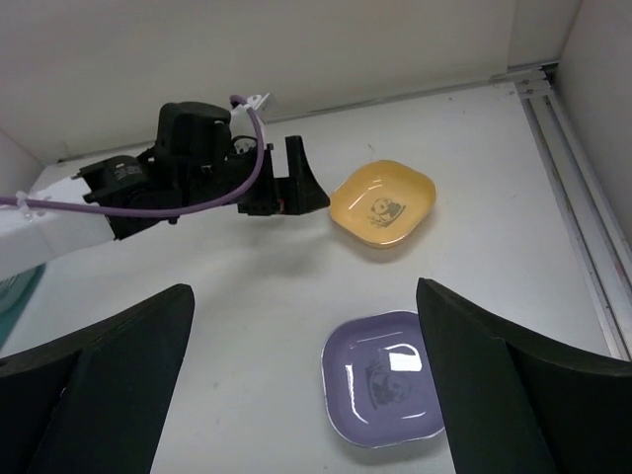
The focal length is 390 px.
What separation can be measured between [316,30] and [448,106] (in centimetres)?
27.1

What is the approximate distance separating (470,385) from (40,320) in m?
0.779

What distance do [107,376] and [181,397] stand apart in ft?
1.574

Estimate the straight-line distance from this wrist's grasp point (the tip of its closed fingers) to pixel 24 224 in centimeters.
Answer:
31.5

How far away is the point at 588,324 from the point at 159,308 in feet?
1.567

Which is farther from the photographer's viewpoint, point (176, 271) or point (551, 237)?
point (176, 271)

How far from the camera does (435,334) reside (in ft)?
0.416

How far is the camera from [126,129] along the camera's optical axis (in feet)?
2.954

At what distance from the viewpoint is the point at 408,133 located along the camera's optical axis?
0.687 m

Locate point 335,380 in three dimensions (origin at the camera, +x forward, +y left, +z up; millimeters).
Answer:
(459, -20, -166)

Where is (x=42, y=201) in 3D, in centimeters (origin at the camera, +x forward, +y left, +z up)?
(34.5, 24.6, 3.4)

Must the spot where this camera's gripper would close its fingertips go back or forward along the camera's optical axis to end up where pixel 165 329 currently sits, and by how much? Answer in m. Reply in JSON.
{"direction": "back", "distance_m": 0.028}

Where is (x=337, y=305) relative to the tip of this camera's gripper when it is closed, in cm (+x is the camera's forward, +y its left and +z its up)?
(38.1, -3.1, -7.0)

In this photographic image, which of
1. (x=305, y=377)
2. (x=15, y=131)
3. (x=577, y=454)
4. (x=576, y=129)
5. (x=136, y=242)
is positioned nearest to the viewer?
(x=577, y=454)

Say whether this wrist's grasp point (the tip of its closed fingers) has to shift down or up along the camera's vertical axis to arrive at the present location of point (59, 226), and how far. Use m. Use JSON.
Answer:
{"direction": "up", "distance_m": 0.031}

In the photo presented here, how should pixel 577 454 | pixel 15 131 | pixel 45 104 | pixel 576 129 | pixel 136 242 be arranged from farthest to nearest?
1. pixel 15 131
2. pixel 45 104
3. pixel 136 242
4. pixel 576 129
5. pixel 577 454

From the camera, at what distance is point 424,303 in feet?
0.459

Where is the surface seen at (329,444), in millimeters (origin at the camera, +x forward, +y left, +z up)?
(433, -12, -229)

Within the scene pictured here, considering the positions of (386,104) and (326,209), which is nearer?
(326,209)

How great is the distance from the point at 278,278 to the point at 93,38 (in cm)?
58.6

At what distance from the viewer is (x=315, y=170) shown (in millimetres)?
697

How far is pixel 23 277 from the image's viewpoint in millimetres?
699

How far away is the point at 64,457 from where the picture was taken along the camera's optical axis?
0.075m

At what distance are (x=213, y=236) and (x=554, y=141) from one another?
0.571m

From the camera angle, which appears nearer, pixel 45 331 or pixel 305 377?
pixel 305 377

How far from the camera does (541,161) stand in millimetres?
577

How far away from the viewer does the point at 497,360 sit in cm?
8.3
